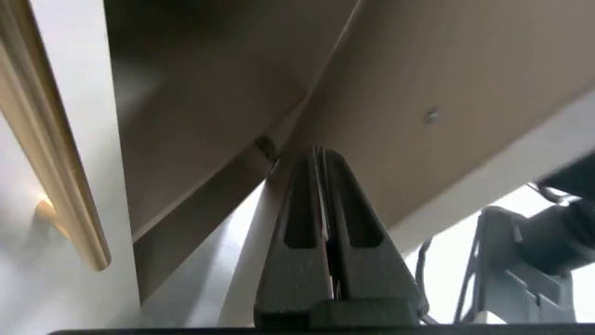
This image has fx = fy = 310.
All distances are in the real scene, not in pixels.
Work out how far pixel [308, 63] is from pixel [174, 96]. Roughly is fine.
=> It comes to 222 millimetres.
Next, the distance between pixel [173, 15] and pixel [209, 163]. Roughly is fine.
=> I get 324 millimetres.
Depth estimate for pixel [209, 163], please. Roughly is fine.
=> The depth is 390 millimetres.
